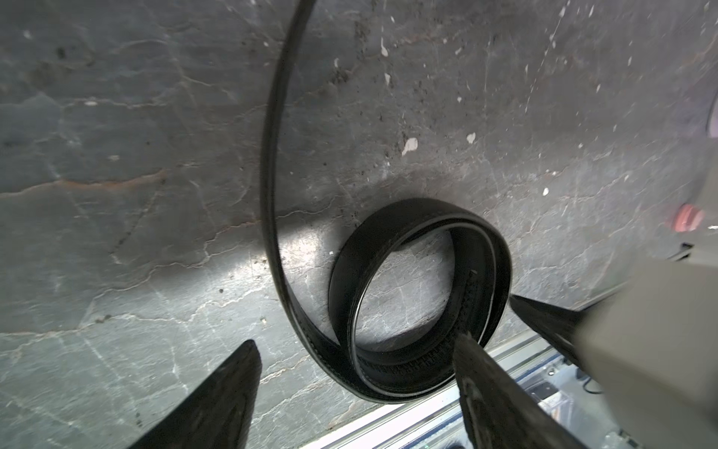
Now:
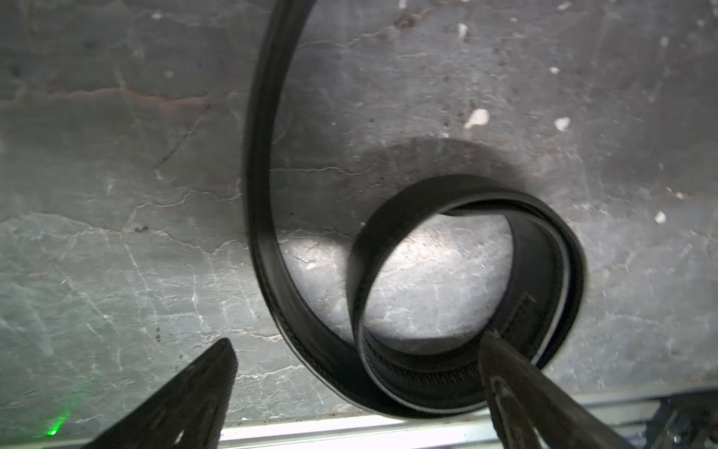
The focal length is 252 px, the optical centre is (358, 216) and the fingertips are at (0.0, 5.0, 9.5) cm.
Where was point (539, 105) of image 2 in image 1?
[453, 127]
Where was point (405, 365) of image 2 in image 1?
[389, 363]
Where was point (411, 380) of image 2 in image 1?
[398, 373]
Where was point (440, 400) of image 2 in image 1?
[422, 381]
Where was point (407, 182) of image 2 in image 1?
[363, 209]
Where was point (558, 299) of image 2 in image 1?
[492, 279]
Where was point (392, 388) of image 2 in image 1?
[384, 386]
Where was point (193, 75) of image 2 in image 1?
[142, 155]
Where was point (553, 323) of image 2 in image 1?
[491, 298]
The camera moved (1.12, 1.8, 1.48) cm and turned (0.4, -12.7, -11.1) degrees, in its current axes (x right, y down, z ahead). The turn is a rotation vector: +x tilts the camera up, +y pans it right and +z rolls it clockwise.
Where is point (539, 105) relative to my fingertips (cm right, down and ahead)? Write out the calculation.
Same point in image 1: (453, 127)
Lens distortion: small
Corrected for the turn = (453, 127) rotated by (-0.4, 12.7, 11.1) degrees = (541, 146)
Shift in y = 146 - 105 = 41 px
Pixels from centre = 146 - 216 = -70 px
Depth = (focal length × move down - pixels from centre × move ahead) / shift = (252 × 1.8 - (-70) × 1.48) / 41 = (453.6 - (-103.6)) / 41 = 557.2 / 41 = 13.6 cm
Right of the camera ≈ 9.8 cm
Down from the camera ≈ -5.6 cm
From the fingertips = (right, down, depth) - fingertips = (9.8, -5.6, 13.6) - (0.0, 5.0, 9.5) = (9.8, -10.6, 4.1) cm
Between the fingers? no
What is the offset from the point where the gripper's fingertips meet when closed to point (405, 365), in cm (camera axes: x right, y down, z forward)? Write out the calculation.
Same point in image 1: (389, 363)
Lens distortion: small, but non-square pixels can throw off triangulation
Estimated depth ≈ 16.0 cm
Right of the camera ≈ 3.0 cm
Down from the camera ≈ 8.9 cm
From the fingertips = (right, down, depth) - fingertips = (3.0, 8.9, 16.0) - (0.0, 5.0, 9.5) = (3.0, 3.9, 6.5) cm
Between the fingers? no
